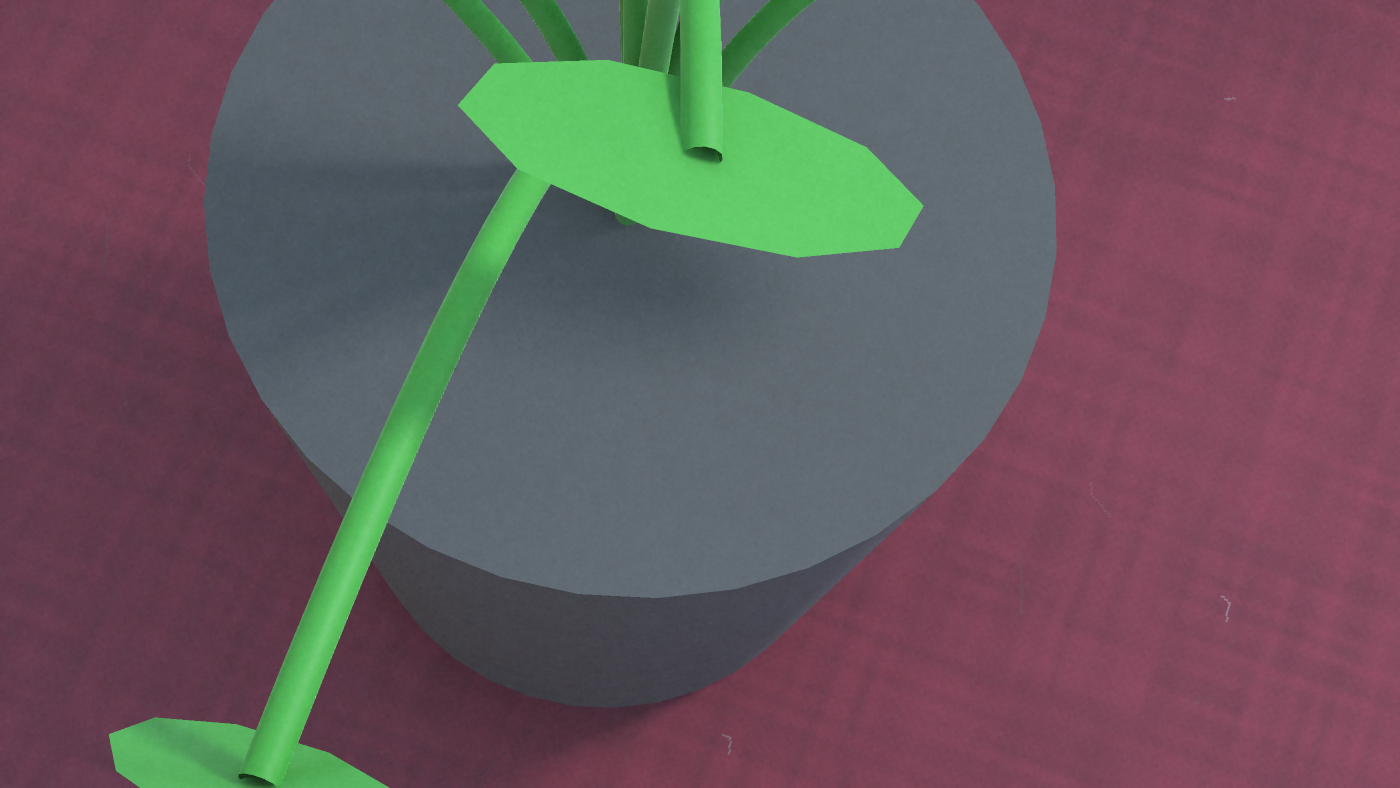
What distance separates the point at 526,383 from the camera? ~408 mm.
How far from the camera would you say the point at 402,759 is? ~501 mm.
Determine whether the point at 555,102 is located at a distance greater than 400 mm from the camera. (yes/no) No.
